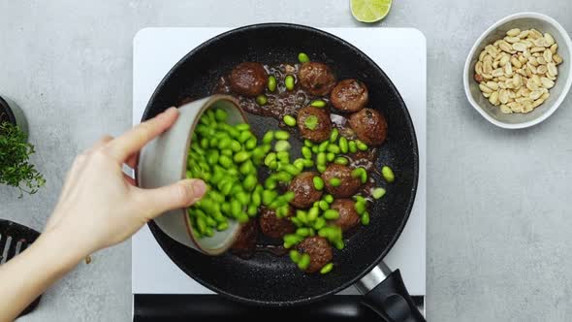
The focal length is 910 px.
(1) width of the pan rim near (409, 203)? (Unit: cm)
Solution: Approximately 28.0 cm
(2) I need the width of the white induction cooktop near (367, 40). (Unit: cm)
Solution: Approximately 30.8 cm
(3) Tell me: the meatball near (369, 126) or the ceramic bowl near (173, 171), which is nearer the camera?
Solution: The ceramic bowl
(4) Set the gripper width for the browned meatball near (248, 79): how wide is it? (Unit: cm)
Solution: Approximately 3.8 cm
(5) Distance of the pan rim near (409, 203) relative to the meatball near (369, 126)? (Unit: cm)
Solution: Approximately 9.5 cm
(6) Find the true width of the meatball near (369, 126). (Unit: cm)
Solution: Approximately 4.3 cm
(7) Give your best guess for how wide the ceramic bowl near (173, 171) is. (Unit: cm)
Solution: Approximately 12.3 cm
